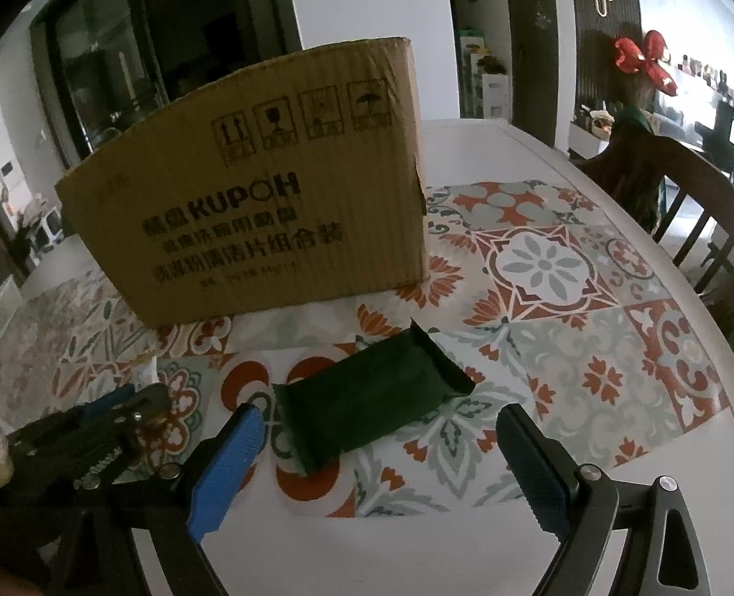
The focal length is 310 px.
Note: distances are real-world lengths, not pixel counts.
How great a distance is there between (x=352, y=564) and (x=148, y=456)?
0.454 ft

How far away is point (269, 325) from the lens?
0.666 feet

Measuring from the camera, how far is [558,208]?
0.250 meters

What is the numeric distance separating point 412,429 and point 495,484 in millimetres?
48

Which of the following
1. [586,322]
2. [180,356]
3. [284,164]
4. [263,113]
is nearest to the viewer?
[263,113]

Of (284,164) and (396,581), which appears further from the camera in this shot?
(284,164)

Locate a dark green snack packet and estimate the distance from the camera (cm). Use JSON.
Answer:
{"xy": [371, 398], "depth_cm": 14.2}

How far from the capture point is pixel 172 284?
0.611ft

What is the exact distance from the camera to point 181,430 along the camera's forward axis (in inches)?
6.06

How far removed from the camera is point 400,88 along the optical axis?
11.4cm

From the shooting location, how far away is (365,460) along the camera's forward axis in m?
0.131

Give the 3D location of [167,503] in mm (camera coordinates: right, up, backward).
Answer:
(-49, -48, -52)

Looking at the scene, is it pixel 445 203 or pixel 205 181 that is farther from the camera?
pixel 445 203

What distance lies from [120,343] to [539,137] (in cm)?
313.1

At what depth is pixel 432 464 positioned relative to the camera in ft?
0.406

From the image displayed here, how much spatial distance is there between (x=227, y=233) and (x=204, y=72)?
5.152 feet

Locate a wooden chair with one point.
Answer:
(720, 200)

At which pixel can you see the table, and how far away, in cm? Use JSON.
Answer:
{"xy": [478, 566], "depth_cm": 8.6}

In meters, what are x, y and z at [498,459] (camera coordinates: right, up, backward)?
(0.059, -0.072, -0.119)

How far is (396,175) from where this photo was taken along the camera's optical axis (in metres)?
0.144
